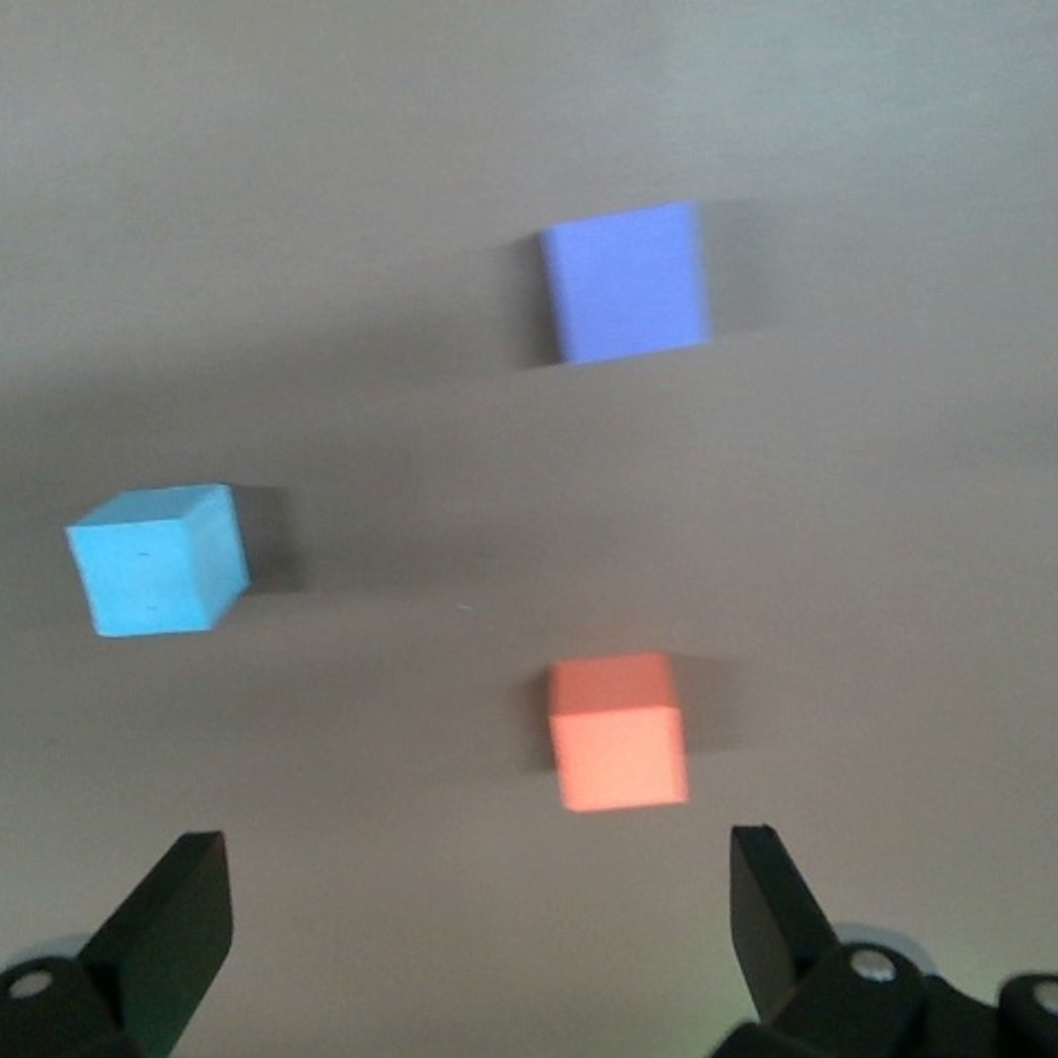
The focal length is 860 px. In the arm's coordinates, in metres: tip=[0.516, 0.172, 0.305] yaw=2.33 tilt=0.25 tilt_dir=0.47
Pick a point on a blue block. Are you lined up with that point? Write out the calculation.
Blue block: at (157, 556)
Going straight down, the gripper lands at: (551, 445)
Error right in the picture: about -0.191 m
Error up in the picture: about -0.041 m
Picture right, in the arm's axes = (cos(yaw), sin(yaw)) = (cos(2.33), sin(2.33)) = (-0.688, 0.725)
Picture up, in the arm's axes = (-sin(yaw), cos(yaw)) = (-0.725, -0.688)
Move = error right * picture right + error up * picture up = -0.191 * (-0.688, 0.725) + (-0.041) * (-0.725, -0.688) = (0.161, -0.110) m
Target = tip + move = (0.516, 0.172) + (0.161, -0.110) = (0.677, 0.062) m
Length of the move = sqrt(0.161^2 + (-0.110)^2) = 0.195 m
Lined up (within 0.02 m)? 0.195 >= 0.02, so no
